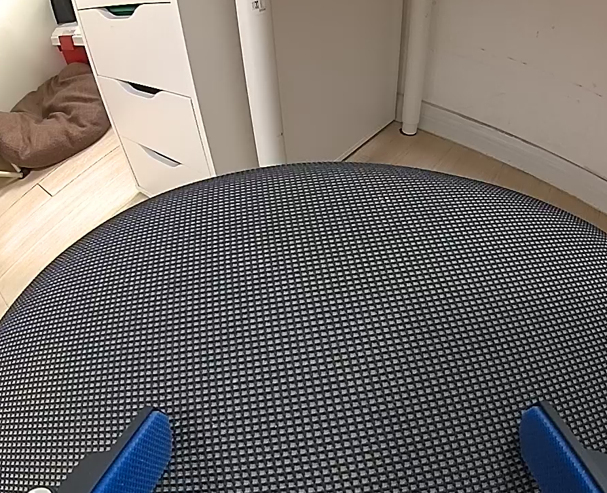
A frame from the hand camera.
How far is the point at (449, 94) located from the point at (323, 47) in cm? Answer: About 40.5 centimetres.
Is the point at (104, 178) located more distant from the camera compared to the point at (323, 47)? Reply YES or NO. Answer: YES.
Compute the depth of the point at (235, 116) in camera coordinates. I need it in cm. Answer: I'd estimate 60.6 centimetres.
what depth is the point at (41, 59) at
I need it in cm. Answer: About 128.0 centimetres.
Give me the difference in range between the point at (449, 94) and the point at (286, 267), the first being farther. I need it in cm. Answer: My estimate is 77.5 centimetres.
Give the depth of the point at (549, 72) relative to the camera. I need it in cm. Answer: About 71.7 centimetres from the camera.
